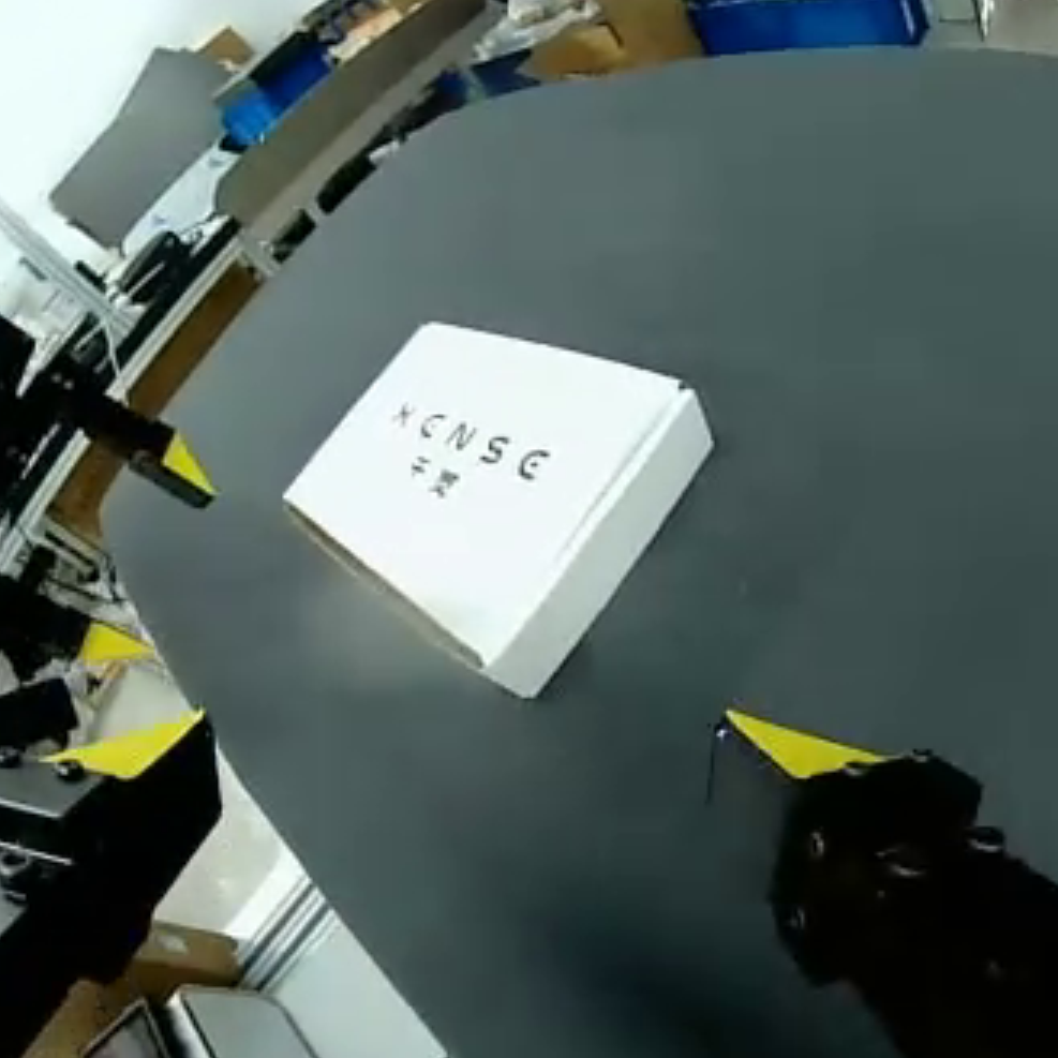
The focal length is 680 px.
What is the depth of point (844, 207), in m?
0.318
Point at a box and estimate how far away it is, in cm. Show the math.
Pixel: (496, 496)
Opposite edges: (405, 601), (595, 357)
Size in pixels = √((595 − 405)² + (601 − 357)²) = 309 px
Physical size ≈ 13.5 cm
Depth = focal length × physical size ÷ size in pixels = 680 × 13.5 ÷ 309 = 29.7 cm
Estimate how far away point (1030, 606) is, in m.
0.169
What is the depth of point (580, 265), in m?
0.425
